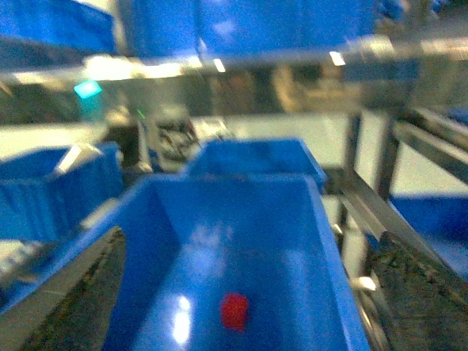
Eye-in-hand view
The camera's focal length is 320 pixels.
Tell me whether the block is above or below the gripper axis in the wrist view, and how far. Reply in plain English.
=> The gripper's vertical error to the block, expressed in its own frame, is 36.7 cm down.
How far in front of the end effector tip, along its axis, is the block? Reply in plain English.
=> Looking down the gripper's axis, the fingertips are behind the block by 23.5 cm.
